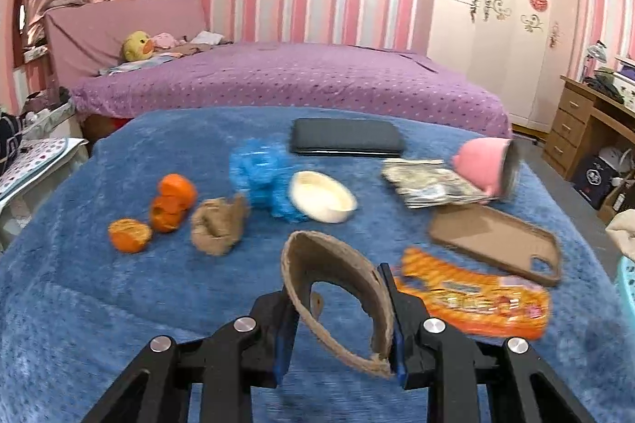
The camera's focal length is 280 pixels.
The blue plastic bag at 261,177 is fixed in place; which horizontal direction should the silver foil wrapper at 430,186 be shifted to reach it? Answer: left
Direction check: does moving the brown phone case at 499,241 to the white dish at 323,195 mean going left or right in the image? Answer: left
What should the robot do to move the crumpled brown paper at 220,222 to where the blue plastic bag at 261,177 is? Give the distances along the camera's left/right, up/down and forward/back. Answer: right: 2.4 cm, then up: 3.8 cm, then forward: 3.5 cm
Someone wants to drag the orange snack wrapper at 471,301 to the black case at 346,136. Do they drag it right or left in the picture? Answer: left
To put the tipped pink cup where the white dish at 323,195 is, should it go right or left in the photo? Answer: left
